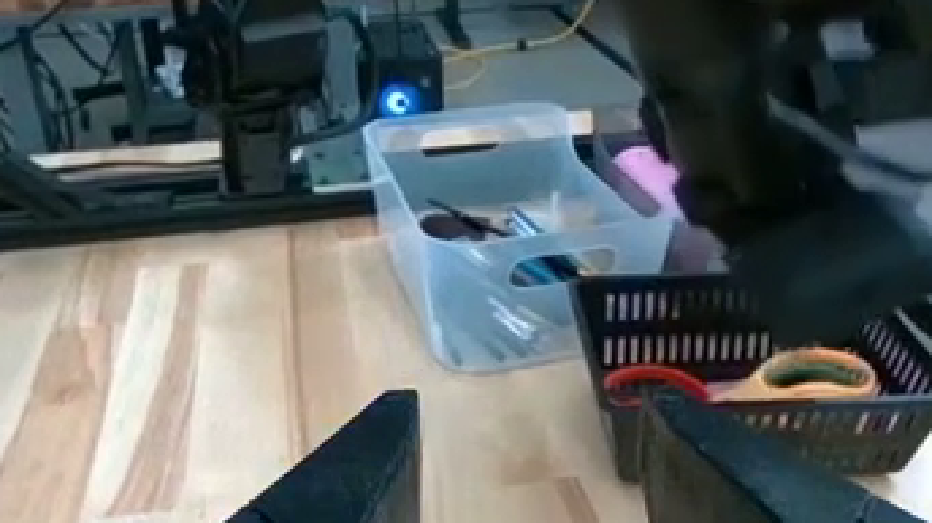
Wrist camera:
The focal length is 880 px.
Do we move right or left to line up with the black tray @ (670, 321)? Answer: right
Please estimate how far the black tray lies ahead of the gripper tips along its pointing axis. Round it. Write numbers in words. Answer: thirty-three centimetres
